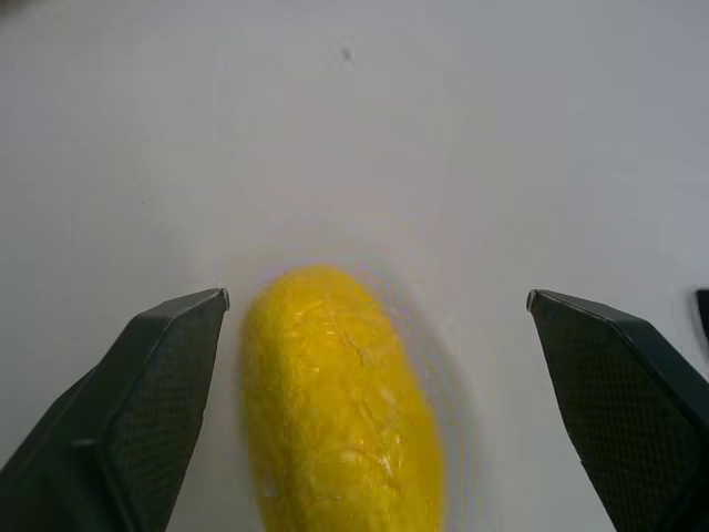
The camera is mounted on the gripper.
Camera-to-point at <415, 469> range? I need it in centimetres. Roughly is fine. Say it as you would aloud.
nine centimetres
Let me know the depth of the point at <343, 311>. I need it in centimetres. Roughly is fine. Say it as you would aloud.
ten centimetres
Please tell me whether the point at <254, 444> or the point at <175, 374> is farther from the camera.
the point at <254, 444>
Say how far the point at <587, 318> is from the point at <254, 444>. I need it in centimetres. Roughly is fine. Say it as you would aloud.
seven centimetres
